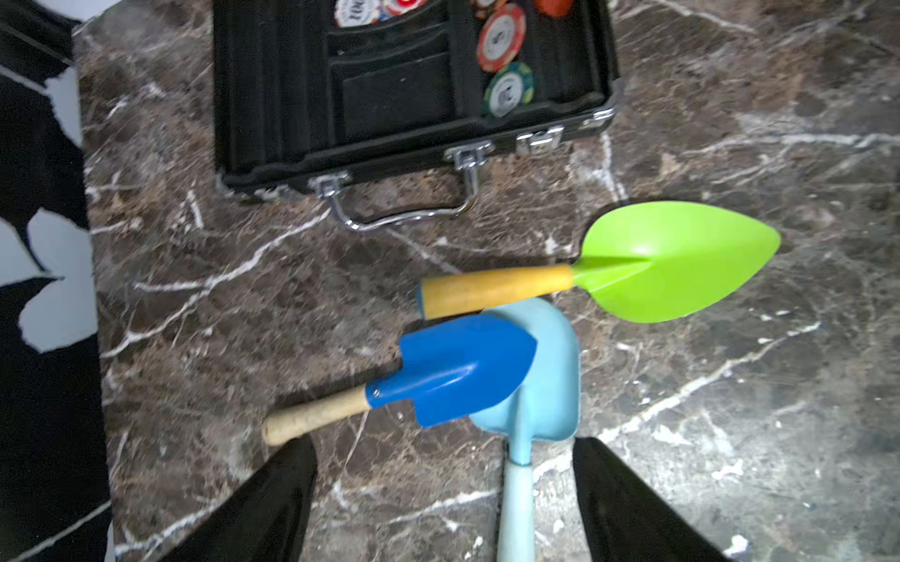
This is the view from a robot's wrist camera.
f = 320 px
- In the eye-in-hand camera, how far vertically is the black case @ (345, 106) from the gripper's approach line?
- Up 85mm
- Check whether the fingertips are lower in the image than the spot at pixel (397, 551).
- No
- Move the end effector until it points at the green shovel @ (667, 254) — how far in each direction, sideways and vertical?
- Right 147mm, up 5mm
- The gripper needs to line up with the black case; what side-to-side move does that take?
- Left 79mm
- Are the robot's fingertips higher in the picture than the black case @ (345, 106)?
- No
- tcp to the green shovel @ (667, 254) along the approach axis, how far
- ~125mm
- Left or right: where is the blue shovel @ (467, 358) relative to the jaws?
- Right
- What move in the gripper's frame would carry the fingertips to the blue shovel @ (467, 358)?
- Right 17mm, down 57mm, forward 104mm
